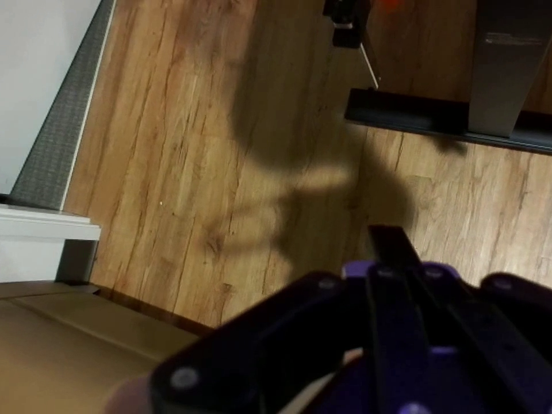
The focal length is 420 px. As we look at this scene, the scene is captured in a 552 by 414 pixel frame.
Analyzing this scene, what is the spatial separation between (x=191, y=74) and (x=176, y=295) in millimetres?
635

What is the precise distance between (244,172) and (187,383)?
3.494 feet

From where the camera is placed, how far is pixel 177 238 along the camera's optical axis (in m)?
1.199

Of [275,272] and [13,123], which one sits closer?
[275,272]

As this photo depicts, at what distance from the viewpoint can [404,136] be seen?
98.3 centimetres

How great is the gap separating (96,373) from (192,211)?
55.6cm

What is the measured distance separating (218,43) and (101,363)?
89.3 centimetres

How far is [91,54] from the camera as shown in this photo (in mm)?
1411

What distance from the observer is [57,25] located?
1.333 meters

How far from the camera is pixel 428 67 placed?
3.224 ft

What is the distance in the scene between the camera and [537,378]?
0.239 ft

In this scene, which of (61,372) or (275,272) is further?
(275,272)

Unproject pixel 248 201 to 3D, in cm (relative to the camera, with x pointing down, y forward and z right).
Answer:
(-1.5, 112.5, -7.2)

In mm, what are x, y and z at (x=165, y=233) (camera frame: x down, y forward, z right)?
(74, 1219, -311)

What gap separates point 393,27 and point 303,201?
486mm

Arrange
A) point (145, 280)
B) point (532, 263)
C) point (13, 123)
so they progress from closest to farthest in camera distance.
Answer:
point (532, 263), point (145, 280), point (13, 123)

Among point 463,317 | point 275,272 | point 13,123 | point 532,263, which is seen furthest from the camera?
point 13,123

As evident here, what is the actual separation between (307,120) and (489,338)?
1.030 metres

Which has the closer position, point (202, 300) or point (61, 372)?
point (61, 372)

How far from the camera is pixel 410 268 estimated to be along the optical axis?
130mm

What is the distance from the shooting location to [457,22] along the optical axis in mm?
969

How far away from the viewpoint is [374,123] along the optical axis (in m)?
0.972

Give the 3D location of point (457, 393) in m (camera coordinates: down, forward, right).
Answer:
(0.037, 0.081, 0.036)
